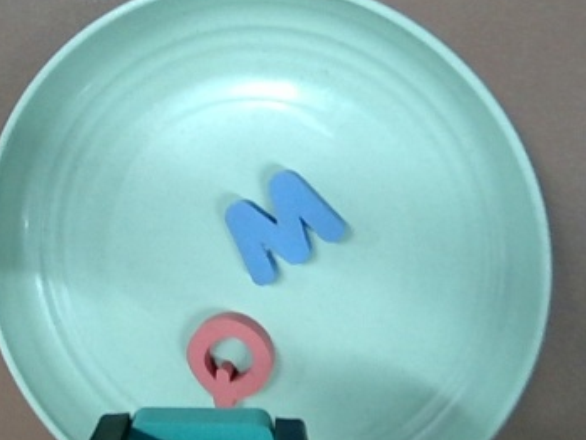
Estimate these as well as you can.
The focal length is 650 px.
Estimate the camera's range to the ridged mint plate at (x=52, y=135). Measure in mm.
Around 233 millimetres.

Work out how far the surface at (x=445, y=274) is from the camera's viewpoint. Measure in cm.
About 23.2 centimetres from the camera.

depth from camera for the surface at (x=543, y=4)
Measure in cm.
Maybe 22.0 centimetres.

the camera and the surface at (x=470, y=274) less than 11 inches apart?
yes

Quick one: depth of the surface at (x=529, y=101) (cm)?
It's about 22.6 centimetres away.

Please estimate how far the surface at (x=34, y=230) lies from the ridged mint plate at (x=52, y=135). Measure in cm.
Somewhere around 3.8 centimetres.

